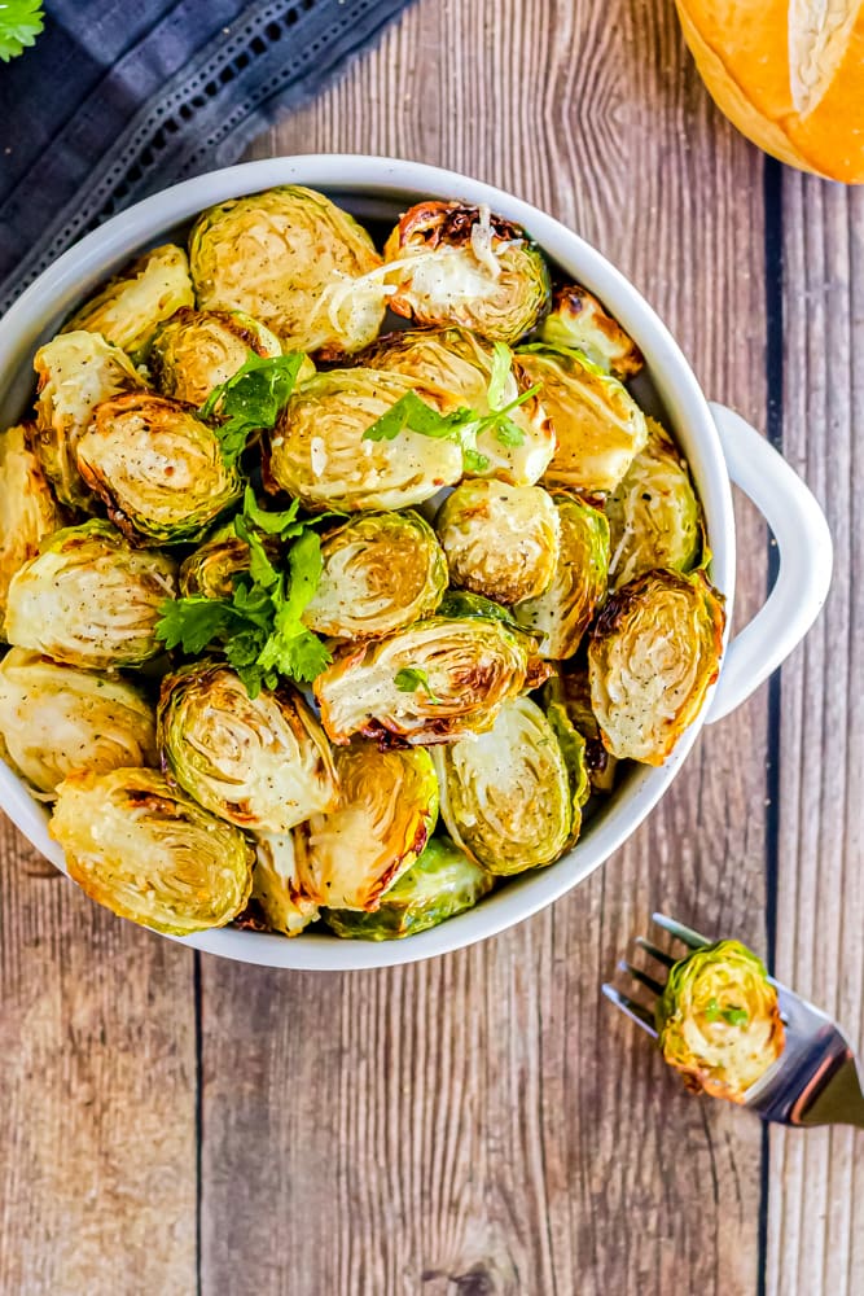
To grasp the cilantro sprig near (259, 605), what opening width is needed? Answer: ~3.8 cm.
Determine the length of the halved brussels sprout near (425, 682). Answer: ~4.7 cm.
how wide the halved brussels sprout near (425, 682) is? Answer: ~2.6 cm.
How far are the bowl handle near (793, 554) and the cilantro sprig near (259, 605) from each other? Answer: ~14.0 cm.
